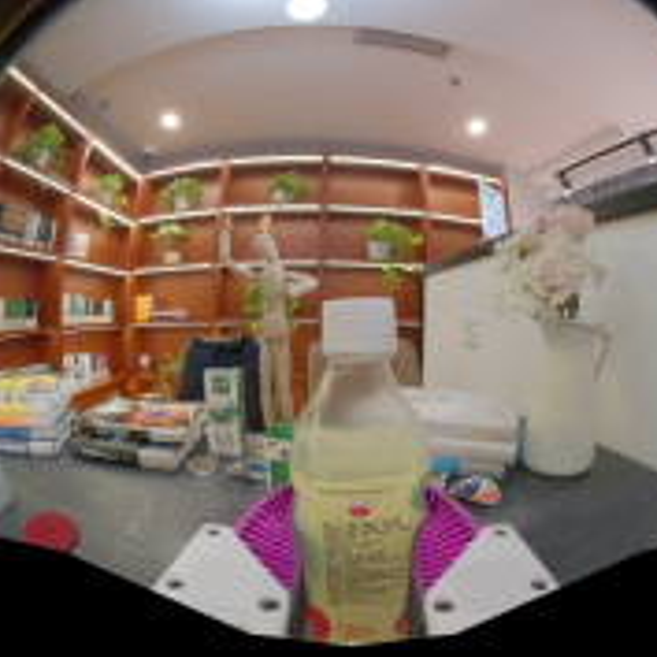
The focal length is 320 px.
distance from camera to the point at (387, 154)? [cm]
233.1 cm

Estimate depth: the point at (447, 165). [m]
2.341 m

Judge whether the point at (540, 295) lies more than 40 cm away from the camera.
No

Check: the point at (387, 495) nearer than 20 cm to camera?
Yes

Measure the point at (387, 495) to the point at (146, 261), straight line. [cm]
293.5 cm

